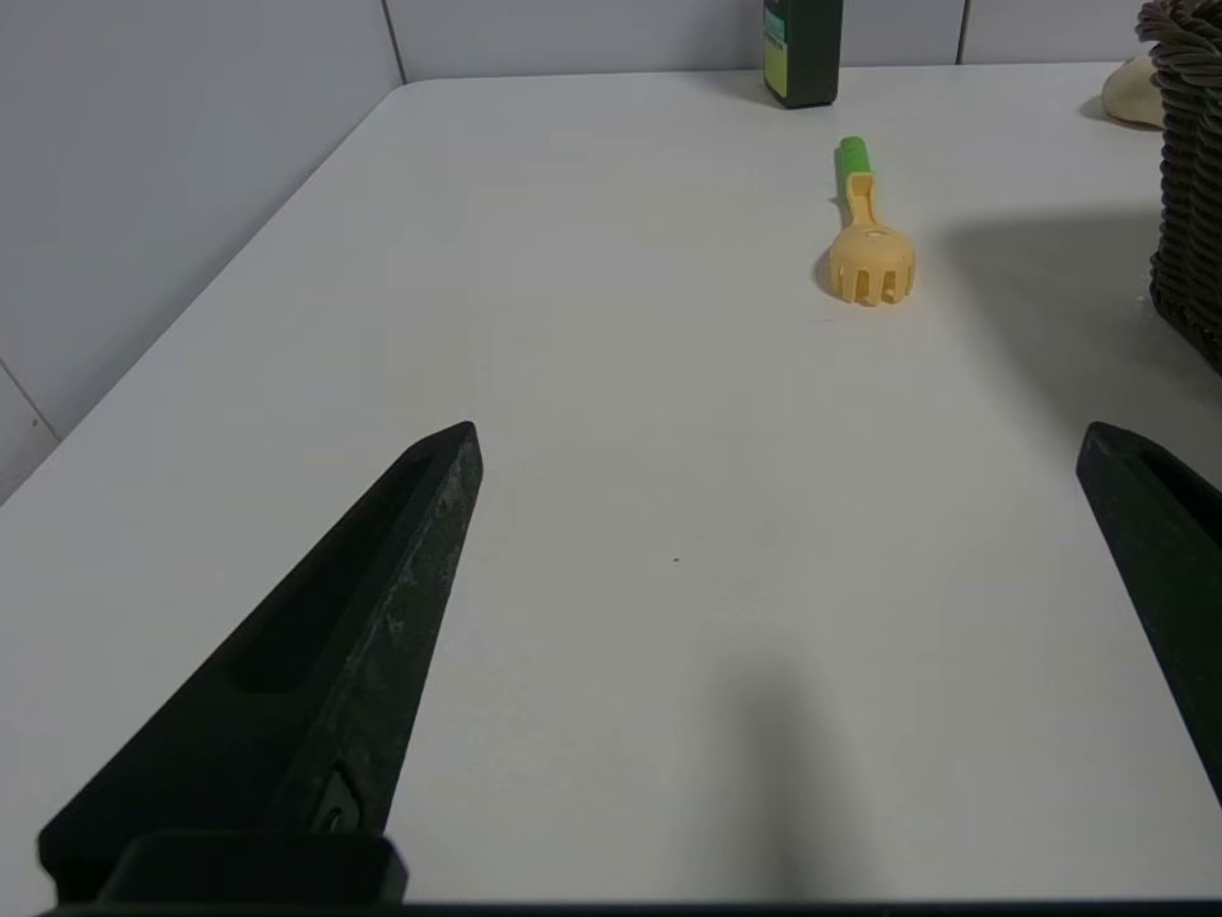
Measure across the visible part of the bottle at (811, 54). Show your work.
Real span ≈ 4.9 cm
Edge pixels: (764, 54), (839, 54)
Apparent span = 839 - 764 = 75 px
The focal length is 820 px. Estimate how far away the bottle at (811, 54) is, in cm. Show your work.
Distance = focal length × real span / apparent span = 820 × 4.9 / 75 = 53.6 cm
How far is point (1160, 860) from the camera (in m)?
0.19
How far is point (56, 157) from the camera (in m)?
0.32
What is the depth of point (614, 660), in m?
0.23
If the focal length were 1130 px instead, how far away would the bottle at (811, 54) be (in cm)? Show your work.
Distance = focal length × real span / apparent span = 1130 × 4.9 / 75 = 73.8 cm
